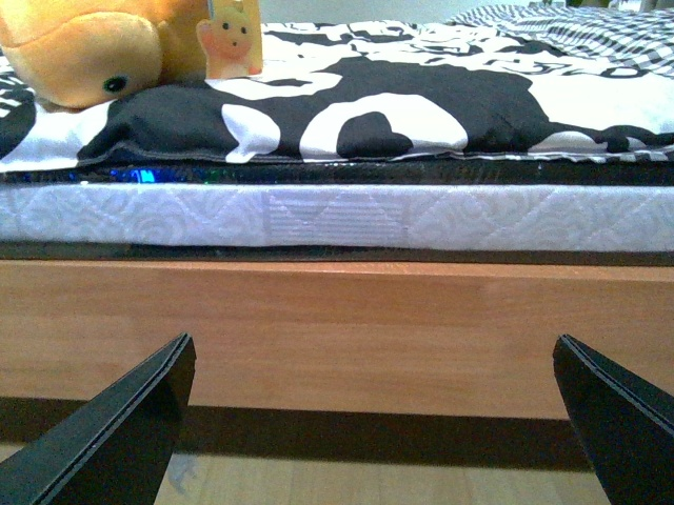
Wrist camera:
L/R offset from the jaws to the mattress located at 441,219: right: 6.8 cm
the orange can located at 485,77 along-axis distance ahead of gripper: not in view
